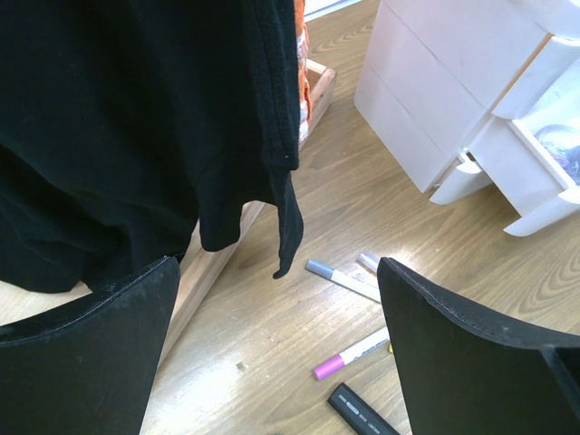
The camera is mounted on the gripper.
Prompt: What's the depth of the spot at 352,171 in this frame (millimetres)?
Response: ~457 millimetres

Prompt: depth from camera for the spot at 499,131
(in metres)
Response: ~0.326 metres

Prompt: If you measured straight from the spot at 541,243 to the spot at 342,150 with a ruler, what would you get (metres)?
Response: ~0.269 metres

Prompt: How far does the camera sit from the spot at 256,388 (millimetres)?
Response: ~348 millimetres

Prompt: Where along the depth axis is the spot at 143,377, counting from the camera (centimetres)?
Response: ~11.6 centimetres

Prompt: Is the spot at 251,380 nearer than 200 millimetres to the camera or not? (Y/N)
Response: N

